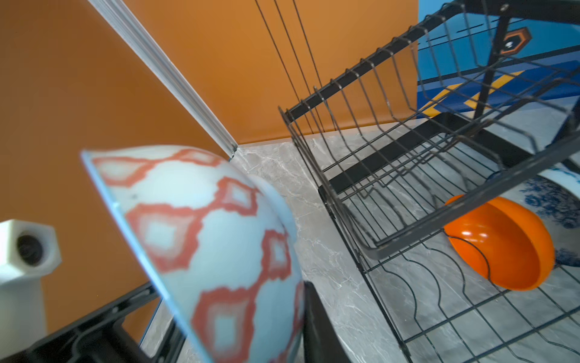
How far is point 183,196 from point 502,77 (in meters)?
0.590

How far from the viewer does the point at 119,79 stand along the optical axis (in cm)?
50.8

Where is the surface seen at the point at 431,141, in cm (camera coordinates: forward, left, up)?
(41.6, -30.4, 6.5)

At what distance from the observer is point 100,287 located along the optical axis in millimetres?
437

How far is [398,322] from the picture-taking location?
29.6 centimetres

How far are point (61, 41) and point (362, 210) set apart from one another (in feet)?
2.299

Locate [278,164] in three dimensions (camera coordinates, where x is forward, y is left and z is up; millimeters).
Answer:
(610, 15, 33)

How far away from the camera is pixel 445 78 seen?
0.422 m

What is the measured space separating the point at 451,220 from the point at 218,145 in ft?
2.448

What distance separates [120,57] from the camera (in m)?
0.513

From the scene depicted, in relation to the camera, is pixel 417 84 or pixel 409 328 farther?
pixel 417 84

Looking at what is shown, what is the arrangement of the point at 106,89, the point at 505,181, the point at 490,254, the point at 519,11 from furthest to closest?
the point at 106,89 > the point at 490,254 > the point at 519,11 > the point at 505,181

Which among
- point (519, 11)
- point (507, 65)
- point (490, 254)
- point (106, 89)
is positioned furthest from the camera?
point (106, 89)

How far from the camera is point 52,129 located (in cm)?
39.8

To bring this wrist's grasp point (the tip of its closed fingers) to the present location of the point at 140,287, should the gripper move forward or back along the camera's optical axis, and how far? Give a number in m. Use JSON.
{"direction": "forward", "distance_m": 0.025}

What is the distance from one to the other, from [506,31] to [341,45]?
0.839 ft

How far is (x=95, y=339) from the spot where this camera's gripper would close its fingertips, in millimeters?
103

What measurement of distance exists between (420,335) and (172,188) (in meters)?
0.368

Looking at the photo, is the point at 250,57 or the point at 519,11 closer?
the point at 519,11

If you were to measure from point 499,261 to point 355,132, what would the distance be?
365mm

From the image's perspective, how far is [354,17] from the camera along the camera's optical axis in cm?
38.5

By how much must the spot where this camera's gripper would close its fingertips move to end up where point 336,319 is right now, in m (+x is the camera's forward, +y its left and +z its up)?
(0.238, -0.088, -0.170)

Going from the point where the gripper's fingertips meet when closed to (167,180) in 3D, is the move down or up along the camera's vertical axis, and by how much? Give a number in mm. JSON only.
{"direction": "up", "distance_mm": 49}

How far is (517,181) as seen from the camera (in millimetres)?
126

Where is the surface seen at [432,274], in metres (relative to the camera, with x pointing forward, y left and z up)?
(0.307, -0.226, -0.139)

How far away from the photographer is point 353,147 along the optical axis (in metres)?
0.518

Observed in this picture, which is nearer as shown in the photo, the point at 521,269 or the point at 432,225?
the point at 432,225
